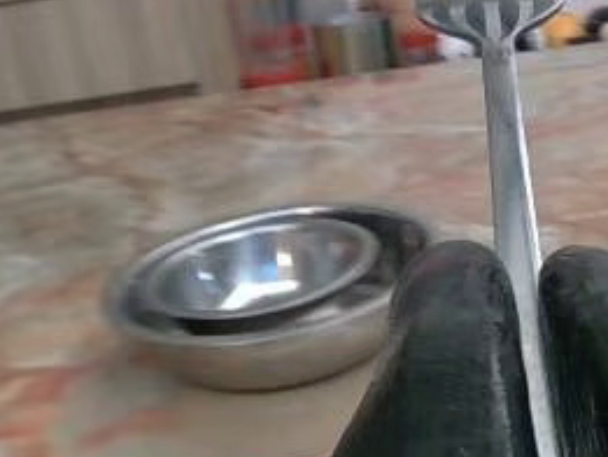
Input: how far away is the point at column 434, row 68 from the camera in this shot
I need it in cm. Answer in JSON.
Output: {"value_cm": 117.5}
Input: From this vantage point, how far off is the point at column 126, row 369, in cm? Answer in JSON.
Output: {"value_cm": 51.2}
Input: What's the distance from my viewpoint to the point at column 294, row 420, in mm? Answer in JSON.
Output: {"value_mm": 429}
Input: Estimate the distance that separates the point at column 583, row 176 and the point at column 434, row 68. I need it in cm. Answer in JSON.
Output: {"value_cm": 51.8}
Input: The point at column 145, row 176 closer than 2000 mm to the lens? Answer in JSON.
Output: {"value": true}
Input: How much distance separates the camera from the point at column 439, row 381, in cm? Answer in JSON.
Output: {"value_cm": 6.9}
